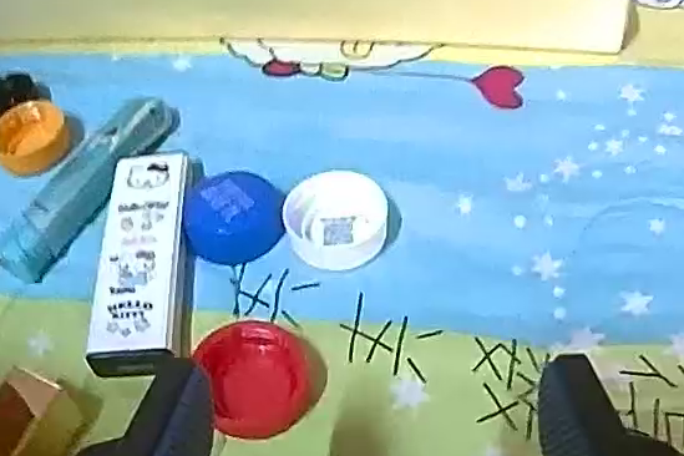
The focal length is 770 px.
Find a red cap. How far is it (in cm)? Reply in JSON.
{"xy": [261, 371], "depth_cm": 19.4}
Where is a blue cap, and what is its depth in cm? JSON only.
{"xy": [233, 219], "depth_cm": 22.2}
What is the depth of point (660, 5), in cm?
32.0
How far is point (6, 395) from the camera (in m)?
0.174
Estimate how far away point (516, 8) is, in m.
0.284
